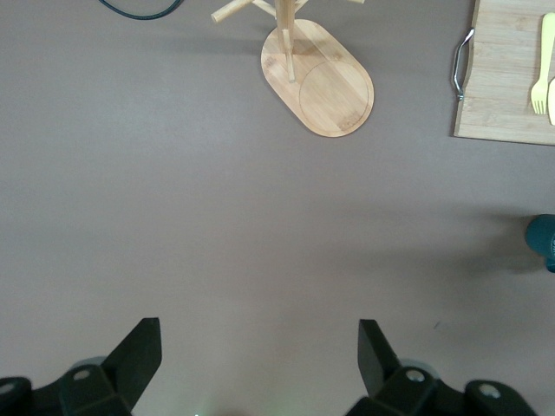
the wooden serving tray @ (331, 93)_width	136 mm
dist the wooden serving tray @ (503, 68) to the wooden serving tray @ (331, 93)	289 mm
